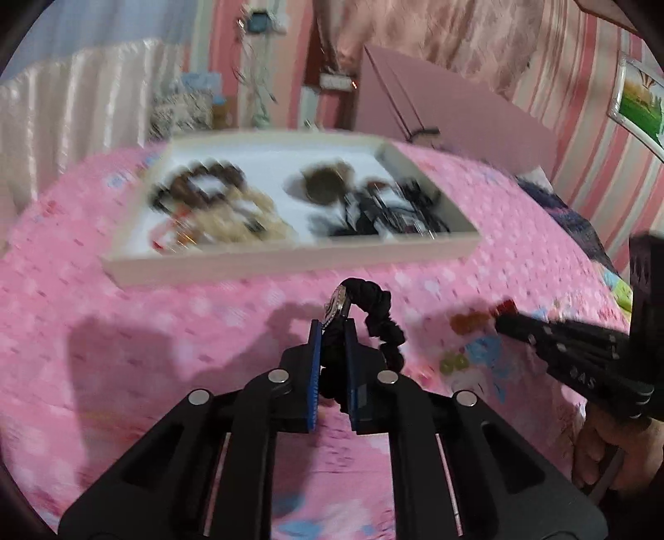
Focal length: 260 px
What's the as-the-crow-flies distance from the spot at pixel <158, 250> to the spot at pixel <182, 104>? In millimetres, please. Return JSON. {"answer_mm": 681}
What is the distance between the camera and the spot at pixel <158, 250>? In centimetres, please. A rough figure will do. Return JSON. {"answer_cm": 18}
